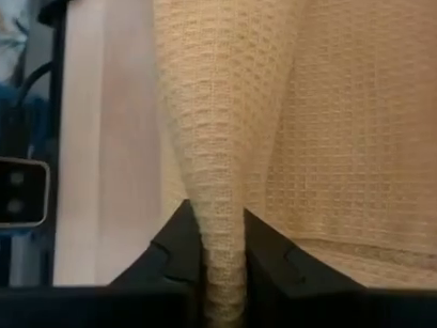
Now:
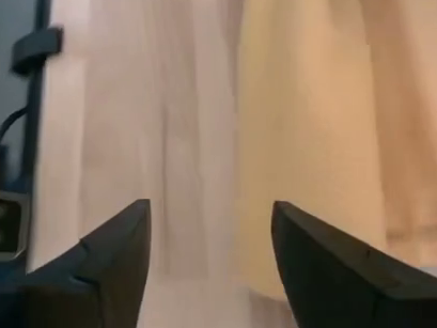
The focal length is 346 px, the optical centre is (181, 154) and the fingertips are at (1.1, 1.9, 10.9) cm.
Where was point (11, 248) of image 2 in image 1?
[34, 216]
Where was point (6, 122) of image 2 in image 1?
[29, 79]
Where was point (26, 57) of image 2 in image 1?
[49, 3]
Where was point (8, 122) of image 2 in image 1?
[30, 79]
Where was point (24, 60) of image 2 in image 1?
[47, 7]
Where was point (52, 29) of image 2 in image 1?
out of view
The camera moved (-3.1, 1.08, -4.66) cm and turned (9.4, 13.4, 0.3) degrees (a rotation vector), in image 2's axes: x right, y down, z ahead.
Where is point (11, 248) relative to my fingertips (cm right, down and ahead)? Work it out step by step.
In image 1: (34, 216)
Lens distortion: small
Corrected for the turn = (34, 216) rotated by (-9.4, -13.4, -0.3) degrees = (-85, 293)
Parallax in x = -85 - 11 = -96 px
Pixels from centre = -85 - 181 = -266 px
Depth = (focal length * move right - pixels from centre * move ahead) / parallax = (346 * (-3.1) - (-266) * (-4.66)) / (-96) = (-1072.6 - 1239.56) / (-96) = -2312.16 / (-96) = 24.1 cm
Right of the camera ≈ -12.0 cm
Down from the camera ≈ 6.6 cm
Offset = (right, down, depth) - fingertips = (-12.0, 6.6, 24.1) - (1.1, 1.9, 10.9) = (-13.1, 4.7, 13.2) cm
Between the fingers? no
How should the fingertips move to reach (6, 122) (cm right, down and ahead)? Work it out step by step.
In image 1: (29, 79)
Lens distortion: small
Corrected for the turn = (29, 79) rotated by (-9.4, -13.4, -0.3) degrees = (-76, 132)
Parallax in x = -76 - 6 = -82 px
Pixels from centre = -76 - 181 = -257 px
Depth = (focal length * move right - pixels from centre * move ahead) / parallax = (346 * (-3.1) - (-257) * (-4.66)) / (-82) = (-1072.6 - 1197.62) / (-82) = -2270.22 / (-82) = 27.7 cm
Right of the camera = (x - centre x) * depth / focal length = (6 - 181) * 27.7 / 346 = -14.0 cm
Down from the camera = (y - centre y) * depth / focal length = (122 - 154) * 27.7 / 346 = -2.6 cm
Offset = (right, down, depth) - fingertips = (-14.0, -2.6, 27.7) - (1.1, 1.9, 10.9) = (-15.1, -4.5, 16.8) cm
Between the fingers? no
